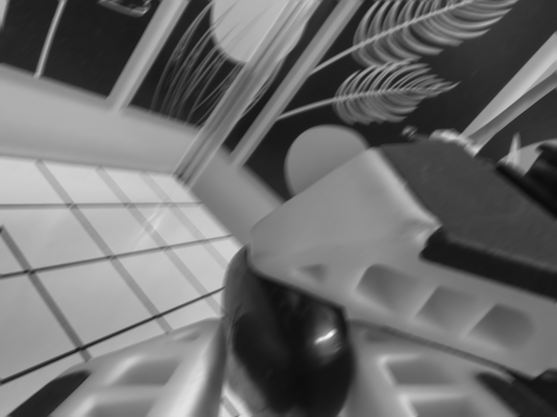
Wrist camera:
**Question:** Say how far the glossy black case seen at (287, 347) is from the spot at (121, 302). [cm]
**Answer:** 37.7cm

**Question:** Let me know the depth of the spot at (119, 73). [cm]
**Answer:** 53.3cm

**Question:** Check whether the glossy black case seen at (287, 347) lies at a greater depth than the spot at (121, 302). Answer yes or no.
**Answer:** no

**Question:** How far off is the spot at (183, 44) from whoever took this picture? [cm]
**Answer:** 58.2cm

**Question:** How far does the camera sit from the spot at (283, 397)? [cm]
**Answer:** 7.0cm

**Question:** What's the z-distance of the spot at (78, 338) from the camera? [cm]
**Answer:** 32.4cm

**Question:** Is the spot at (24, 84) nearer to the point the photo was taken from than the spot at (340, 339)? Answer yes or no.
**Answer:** no

